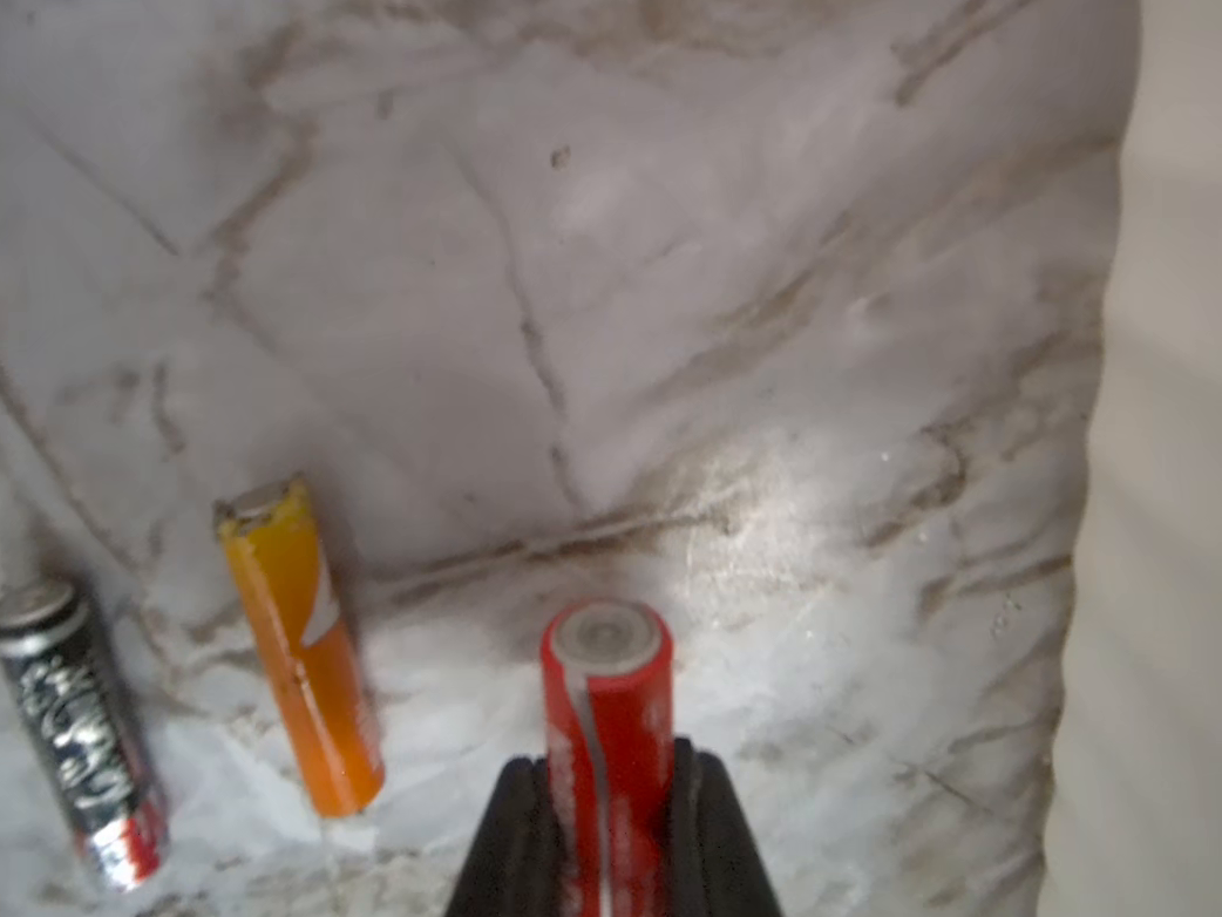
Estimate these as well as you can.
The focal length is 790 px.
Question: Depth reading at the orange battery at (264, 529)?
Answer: 9.2 cm.

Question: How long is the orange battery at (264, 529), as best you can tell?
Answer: 4.4 cm.

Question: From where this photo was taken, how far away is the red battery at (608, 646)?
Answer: 8.1 cm.

